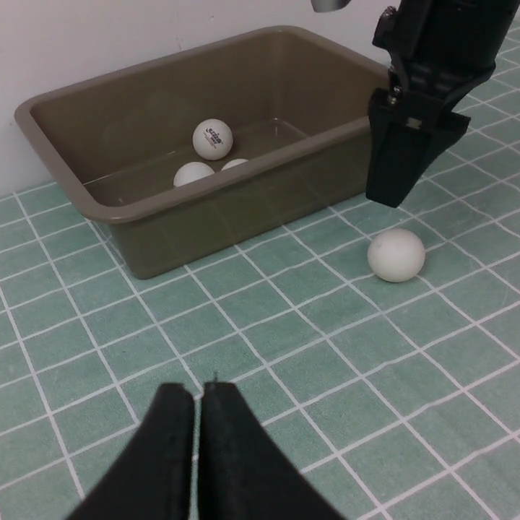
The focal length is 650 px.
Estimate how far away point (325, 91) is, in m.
0.64
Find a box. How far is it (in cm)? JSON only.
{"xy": [274, 80], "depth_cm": 69.0}
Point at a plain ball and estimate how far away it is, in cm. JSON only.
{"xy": [396, 248], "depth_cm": 47.8}
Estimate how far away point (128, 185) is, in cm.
64.7
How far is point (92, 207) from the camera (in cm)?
46.0
